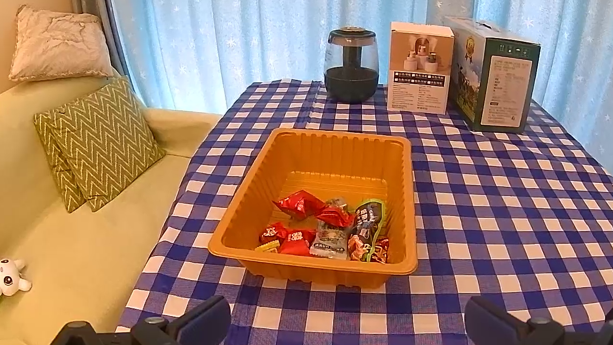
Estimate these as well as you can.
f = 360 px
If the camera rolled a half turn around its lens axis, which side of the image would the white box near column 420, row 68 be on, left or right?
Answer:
left
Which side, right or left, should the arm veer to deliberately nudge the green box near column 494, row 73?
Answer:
right
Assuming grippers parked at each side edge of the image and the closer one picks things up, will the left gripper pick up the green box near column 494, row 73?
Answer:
no
